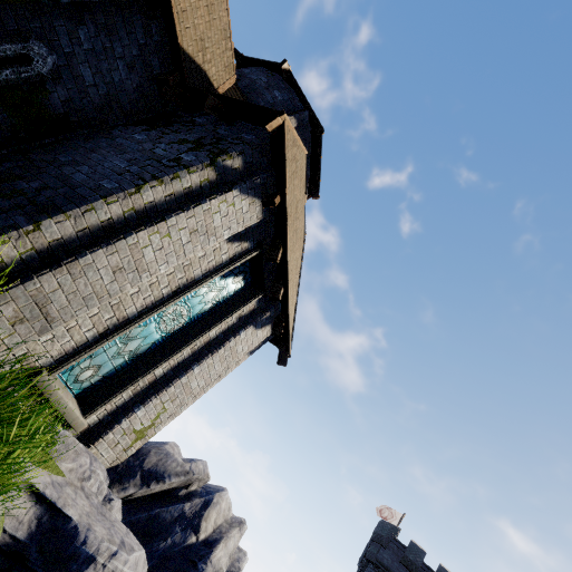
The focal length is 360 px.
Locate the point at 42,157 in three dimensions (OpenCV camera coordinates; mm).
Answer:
(-4318, -2265, 6730)

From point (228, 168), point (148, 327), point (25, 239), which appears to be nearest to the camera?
point (25, 239)

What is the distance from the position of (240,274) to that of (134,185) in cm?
357

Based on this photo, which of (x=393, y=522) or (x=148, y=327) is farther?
(x=393, y=522)

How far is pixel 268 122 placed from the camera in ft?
21.4

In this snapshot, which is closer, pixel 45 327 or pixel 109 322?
pixel 45 327

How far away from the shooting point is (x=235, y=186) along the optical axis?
23.4 feet

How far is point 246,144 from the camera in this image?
725cm

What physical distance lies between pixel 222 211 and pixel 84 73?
3.77m

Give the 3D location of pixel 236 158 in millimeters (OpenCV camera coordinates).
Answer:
(-937, -2437, 7080)

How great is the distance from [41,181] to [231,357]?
5.57 m

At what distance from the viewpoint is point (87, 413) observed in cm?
695

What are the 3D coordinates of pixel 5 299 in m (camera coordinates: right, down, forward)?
(-3.72, 0.19, 4.94)

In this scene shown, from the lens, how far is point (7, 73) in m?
6.47

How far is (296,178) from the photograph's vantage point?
924 centimetres

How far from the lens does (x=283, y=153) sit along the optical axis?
7247 mm

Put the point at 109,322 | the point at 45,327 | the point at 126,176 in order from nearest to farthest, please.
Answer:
1. the point at 45,327
2. the point at 126,176
3. the point at 109,322

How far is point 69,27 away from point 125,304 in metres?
5.10

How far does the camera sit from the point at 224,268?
26.4 feet

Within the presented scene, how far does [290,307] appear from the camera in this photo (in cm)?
1062

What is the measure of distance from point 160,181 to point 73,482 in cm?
513

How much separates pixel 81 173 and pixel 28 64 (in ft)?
7.50

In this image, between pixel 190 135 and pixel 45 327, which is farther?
pixel 190 135
